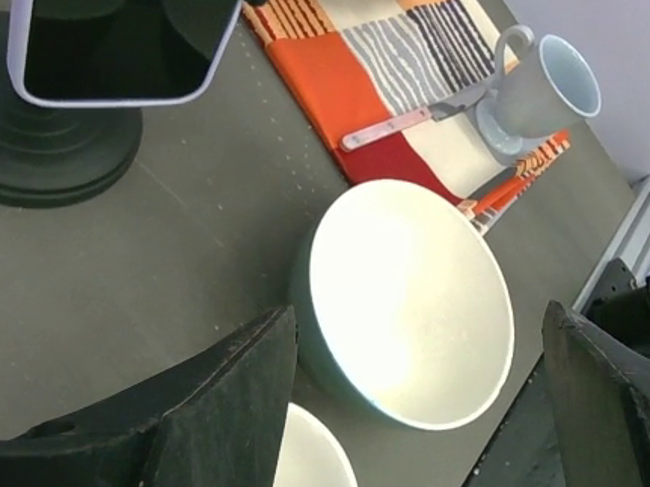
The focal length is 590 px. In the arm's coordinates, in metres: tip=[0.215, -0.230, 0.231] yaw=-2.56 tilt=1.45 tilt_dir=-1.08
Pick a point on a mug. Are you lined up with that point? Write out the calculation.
Mug: at (534, 92)
Where the gripper would land if lowered vertically: (161, 456)
Error right in the image ≈ 0.233 m
Error up in the image ≈ 0.332 m
Image right, in the arm's axes = (cos(yaw), sin(yaw)) = (cos(-2.56), sin(-2.56)) = (-0.836, -0.549)
Image up, in the arm's axes = (-sin(yaw), cos(yaw)) = (0.549, -0.836)
Move = error right * image right + error up * image up = 0.233 * (-0.836, -0.549) + 0.332 * (0.549, -0.836) = (-0.013, -0.405) m
Goal = tip + move = (0.215, -0.230) + (-0.013, -0.405) = (0.202, -0.635) m
Distance to move = sqrt((-0.013)^2 + (-0.405)^2) = 0.405 m
Lined up (within 0.02 m)? 0.405 >= 0.02, so no
